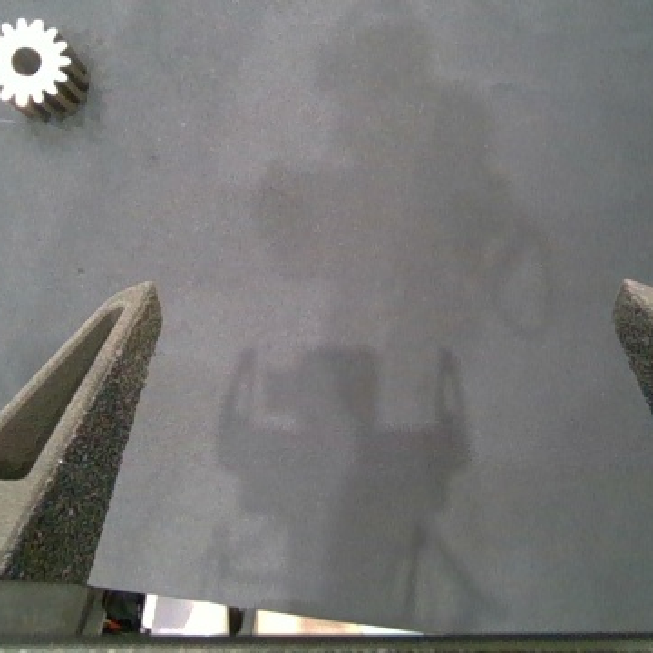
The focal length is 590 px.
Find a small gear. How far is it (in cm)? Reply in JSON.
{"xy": [37, 71], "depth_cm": 29.6}
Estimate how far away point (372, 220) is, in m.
0.315
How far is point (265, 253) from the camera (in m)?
0.312
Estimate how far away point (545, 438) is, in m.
0.315
